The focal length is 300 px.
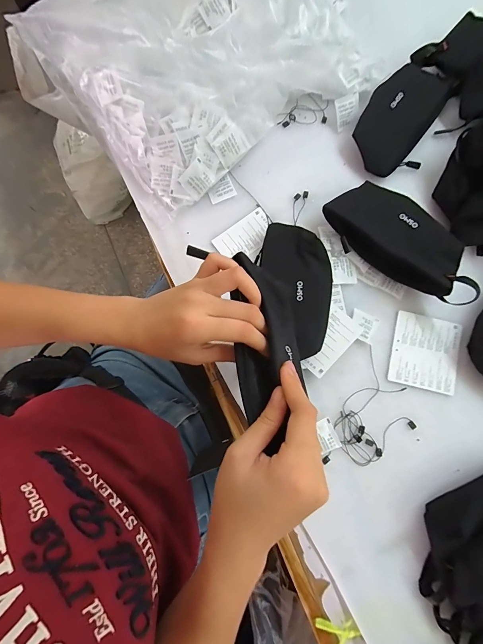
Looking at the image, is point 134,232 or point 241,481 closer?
point 241,481

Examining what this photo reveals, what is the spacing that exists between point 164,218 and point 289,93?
0.870 feet

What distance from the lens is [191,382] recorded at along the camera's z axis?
0.605 m

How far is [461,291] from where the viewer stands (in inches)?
14.93

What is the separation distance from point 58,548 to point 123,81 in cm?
53.3

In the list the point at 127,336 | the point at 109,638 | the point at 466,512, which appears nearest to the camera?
the point at 109,638

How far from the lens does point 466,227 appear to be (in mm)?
425

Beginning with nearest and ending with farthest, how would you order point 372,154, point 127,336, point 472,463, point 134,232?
point 127,336
point 472,463
point 372,154
point 134,232

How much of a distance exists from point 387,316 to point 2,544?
0.453m

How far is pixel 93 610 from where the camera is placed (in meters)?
0.189

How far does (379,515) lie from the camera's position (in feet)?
1.227

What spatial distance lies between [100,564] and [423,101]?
26.63 inches

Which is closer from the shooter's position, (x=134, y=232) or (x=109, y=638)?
(x=109, y=638)

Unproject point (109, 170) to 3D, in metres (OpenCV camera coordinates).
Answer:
(-0.472, -0.536, 1.090)

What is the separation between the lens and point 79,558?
20.1 centimetres

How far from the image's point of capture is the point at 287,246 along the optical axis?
40.4 centimetres

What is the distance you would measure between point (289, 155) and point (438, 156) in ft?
0.767

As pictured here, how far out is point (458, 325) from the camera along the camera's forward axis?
16.69 inches

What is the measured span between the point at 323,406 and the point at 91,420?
11.10 inches

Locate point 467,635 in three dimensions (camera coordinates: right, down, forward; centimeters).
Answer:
(25.3, 35.2, 32.9)

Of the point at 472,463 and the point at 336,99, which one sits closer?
the point at 472,463

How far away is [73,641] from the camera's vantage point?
174mm

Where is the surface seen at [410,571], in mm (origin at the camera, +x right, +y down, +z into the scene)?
(206, 304, 358)
